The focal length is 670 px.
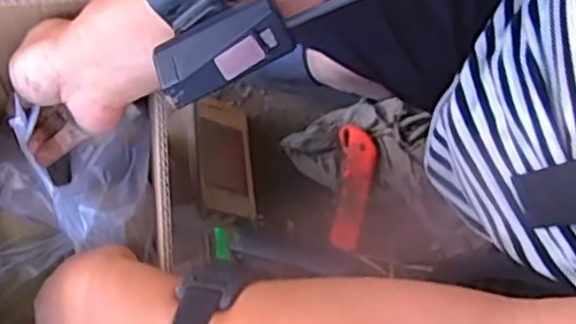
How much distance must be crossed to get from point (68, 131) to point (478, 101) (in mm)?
277

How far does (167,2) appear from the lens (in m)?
0.357

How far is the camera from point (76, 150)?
48.8 cm

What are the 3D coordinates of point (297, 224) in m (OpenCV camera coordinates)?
(0.006, 0.069, 0.746)

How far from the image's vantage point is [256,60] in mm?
344

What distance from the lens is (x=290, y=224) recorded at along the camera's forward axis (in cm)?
74.3

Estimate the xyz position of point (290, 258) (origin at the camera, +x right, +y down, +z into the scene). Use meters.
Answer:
(-0.001, 0.105, 0.734)

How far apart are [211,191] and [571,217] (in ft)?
1.391

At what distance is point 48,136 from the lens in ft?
1.570

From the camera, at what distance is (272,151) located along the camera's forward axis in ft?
2.572

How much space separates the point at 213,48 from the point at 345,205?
443mm

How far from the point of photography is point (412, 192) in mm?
760

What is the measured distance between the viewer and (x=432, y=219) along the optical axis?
2.459 feet

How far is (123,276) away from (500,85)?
9.80 inches

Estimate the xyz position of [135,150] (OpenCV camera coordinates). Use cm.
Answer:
(-11.4, -0.8, 47.9)

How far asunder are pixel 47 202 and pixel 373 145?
1.354 feet

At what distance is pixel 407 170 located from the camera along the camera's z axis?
75.7 centimetres

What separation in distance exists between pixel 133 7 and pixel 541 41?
0.232 meters
